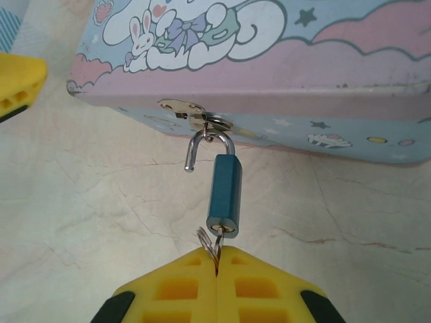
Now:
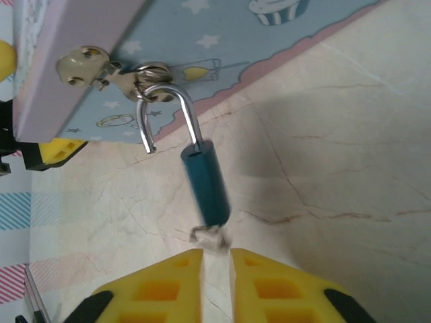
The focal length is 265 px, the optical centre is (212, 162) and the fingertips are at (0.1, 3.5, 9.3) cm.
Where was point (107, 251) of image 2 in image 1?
[86, 245]
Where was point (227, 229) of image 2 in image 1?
[257, 241]
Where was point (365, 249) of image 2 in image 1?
[387, 271]
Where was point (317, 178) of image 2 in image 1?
[354, 213]
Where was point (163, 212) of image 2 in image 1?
[181, 216]
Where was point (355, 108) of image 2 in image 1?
[394, 169]
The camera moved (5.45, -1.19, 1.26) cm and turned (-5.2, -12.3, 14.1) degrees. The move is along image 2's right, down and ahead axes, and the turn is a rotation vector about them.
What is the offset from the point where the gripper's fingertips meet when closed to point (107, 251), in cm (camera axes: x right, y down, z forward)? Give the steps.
Match in image 1: (86, 245)
Lens distortion: small
Without the rotation = (86, 245) rotated by (5.2, 12.3, -14.1) degrees = (170, 234)
Parallax in x = 170 − 107 = 63 px
Pixels from centre = 170 − 212 = -42 px
Depth = (focal length × move right − pixels from centre × move ahead) ÷ parallax = (265 × 5.45 − (-42) × 1.26) ÷ 63 = (1444.25 − (-52.92)) ÷ 63 = 1497.17 ÷ 63 = 23.8 cm
Right of the camera = (x − centre x) × depth ÷ focal length = (107 − 212) × 23.8 ÷ 265 = -9.4 cm
Down from the camera = (y − centre y) × depth ÷ focal length = (251 − 162) × 23.8 ÷ 265 = 8.0 cm
From the fingertips = (right, down, depth) − fingertips = (-9.4, 8.0, 23.8) − (0.1, 3.5, 9.3) = (-9.5, 4.5, 14.5) cm
Between the fingers? no
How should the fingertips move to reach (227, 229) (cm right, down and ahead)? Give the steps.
Match in image 1: (257, 241)
Lens distortion: small
Without the rotation = (257, 241) rotated by (5.2, 12.3, -14.1) degrees = (333, 199)
Parallax in x = 333 − 227 = 106 px
Pixels from centre = 333 − 212 = 121 px
Depth = (focal length × move right − pixels from centre × move ahead) ÷ parallax = (265 × 5.45 − 121 × 1.26) ÷ 106 = (1444.25 − 152.46) ÷ 106 = 1291.79 ÷ 106 = 12.2 cm
Right of the camera = (x − centre x) × depth ÷ focal length = (227 − 212) × 12.2 ÷ 265 = 0.7 cm
Down from the camera = (y − centre y) × depth ÷ focal length = (229 − 162) × 12.2 ÷ 265 = 3.1 cm
From the fingertips = (right, down, depth) − fingertips = (0.7, 3.1, 12.2) − (0.1, 3.5, 9.3) = (0.6, -0.4, 2.9) cm
Between the fingers? no
